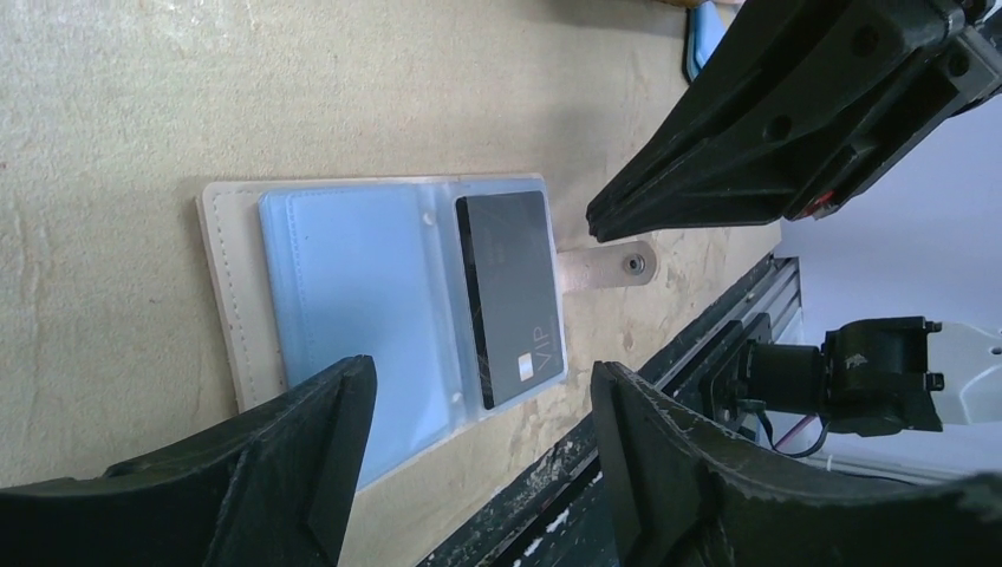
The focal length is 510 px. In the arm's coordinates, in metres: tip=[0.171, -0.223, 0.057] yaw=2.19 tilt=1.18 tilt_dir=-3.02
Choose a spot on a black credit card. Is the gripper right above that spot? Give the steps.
Black credit card: at (502, 219)
Where the gripper would land: (394, 364)
Offset right in the picture ≈ 0.048 m
Offset up in the picture ≈ 0.059 m
Picture right, in the arm's axes = (cos(yaw), sin(yaw)) = (cos(2.19), sin(2.19)) = (-0.580, 0.814)
Picture up, in the arm's axes = (-sin(yaw), cos(yaw)) = (-0.814, -0.580)
Move = offset right × picture right + offset up × picture up = 0.048 × (-0.580, 0.814) + 0.059 × (-0.814, -0.580) = (-0.076, 0.005) m
Target = tip + move = (0.171, -0.223) + (-0.076, 0.005) = (0.095, -0.218) m
Length of the move = √((-0.076)² + 0.005²) = 0.076 m
Lined up (within 0.02 m)? 0.076 ≥ 0.02, so no
